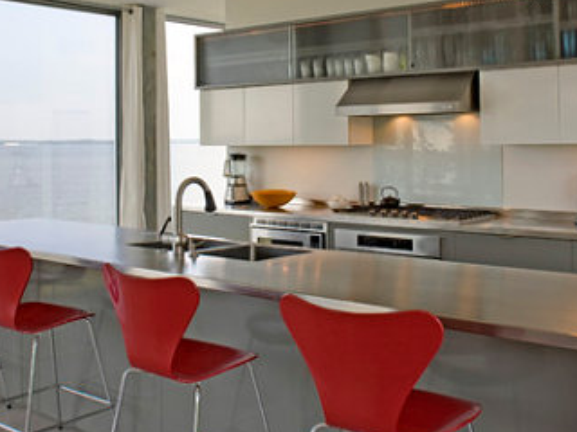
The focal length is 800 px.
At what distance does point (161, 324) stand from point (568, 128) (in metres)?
3.04

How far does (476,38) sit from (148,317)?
331 centimetres

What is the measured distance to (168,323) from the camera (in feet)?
8.64

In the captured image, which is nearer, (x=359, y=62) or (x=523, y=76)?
(x=523, y=76)

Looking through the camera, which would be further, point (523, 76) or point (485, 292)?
point (523, 76)

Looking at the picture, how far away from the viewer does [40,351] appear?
4121mm

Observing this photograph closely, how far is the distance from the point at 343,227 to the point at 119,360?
2124mm

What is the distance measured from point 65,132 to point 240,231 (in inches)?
81.5

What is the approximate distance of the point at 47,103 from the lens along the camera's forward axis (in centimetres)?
691

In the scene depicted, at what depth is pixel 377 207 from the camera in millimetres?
5837

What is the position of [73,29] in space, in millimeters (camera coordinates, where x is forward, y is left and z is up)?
(7114, 1917, 1654)

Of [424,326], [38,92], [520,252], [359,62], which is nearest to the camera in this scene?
[424,326]

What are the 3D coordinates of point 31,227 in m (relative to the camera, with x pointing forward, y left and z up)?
(4.69, 1.53, -0.07)

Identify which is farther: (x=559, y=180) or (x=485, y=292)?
(x=559, y=180)

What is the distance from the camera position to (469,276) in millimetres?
2964

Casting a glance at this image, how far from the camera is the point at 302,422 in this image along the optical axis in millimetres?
2892

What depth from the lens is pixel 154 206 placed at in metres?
7.54

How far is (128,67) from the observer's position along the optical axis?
7319 mm

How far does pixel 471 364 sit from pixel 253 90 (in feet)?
13.9

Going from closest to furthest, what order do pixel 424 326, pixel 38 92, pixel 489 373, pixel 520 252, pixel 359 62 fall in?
pixel 424 326, pixel 489 373, pixel 520 252, pixel 359 62, pixel 38 92

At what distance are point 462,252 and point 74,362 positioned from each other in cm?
234

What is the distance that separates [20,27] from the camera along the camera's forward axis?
6698mm

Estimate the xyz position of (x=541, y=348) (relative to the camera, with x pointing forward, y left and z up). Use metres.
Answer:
(2.30, -0.73, -0.38)
